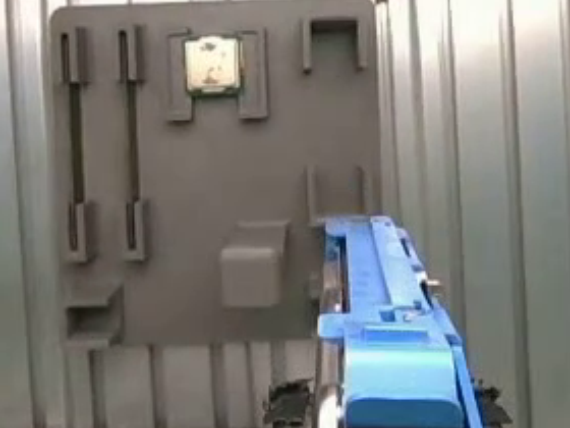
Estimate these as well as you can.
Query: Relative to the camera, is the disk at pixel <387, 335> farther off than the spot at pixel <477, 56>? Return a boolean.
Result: false
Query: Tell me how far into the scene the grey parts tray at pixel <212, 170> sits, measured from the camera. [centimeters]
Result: 51.7 centimetres
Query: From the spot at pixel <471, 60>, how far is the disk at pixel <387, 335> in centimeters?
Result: 40.3 centimetres
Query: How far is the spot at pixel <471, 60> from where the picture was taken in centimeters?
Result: 50.8 centimetres
